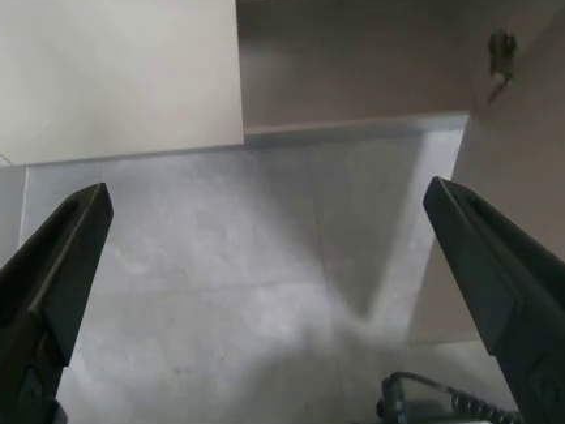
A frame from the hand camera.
Operator: Camera distance of the spot at pixel (x=349, y=408)? Answer in inches.
Robot: 26.8
Operator: Camera-wise, the spot at pixel (x=185, y=133) or the spot at pixel (x=120, y=54), which is closer?
Robot: spot at pixel (x=120, y=54)
Operator: Distance of the spot at pixel (x=360, y=378) from the lens? Answer in inches.
Robot: 27.5
Operator: Would you say the spot at pixel (x=384, y=94) sits under 20 inches away from the camera? Write 1 for yes and 0 for no.
Robot: 0
Operator: So how far away from us is the spot at pixel (x=247, y=65) in this picture? Answer in inches.
Robot: 28.8
